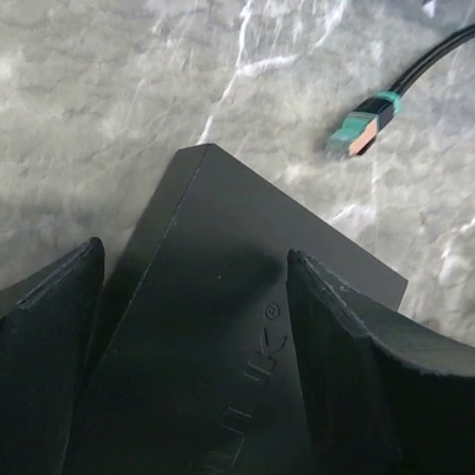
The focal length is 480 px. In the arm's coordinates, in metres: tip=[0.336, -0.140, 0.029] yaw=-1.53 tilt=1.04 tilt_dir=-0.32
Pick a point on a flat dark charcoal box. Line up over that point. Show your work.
Flat dark charcoal box: at (203, 333)
Spot straight below the gripper: (193, 257)
Offset right in the image ≈ 0.000 m
Offset up in the image ≈ -0.022 m
Image right, in the arm's axes = (cos(yaw), sin(yaw)) = (cos(-1.53), sin(-1.53)) = (0.041, -0.999)
Image up, in the arm's axes = (-sin(yaw), cos(yaw)) = (0.999, 0.041)
Move = offset right * image right + offset up * image up = 0.000 * (0.041, -0.999) + (-0.022) * (0.999, 0.041) = (-0.022, -0.001) m
Target = tip + move = (0.336, -0.140) + (-0.022, -0.001) = (0.314, -0.141) m
Distance to move = sqrt((-0.022)^2 + (-0.001)^2) = 0.022 m
Already lined up (within 0.02 m)? 0.022 >= 0.02, so no
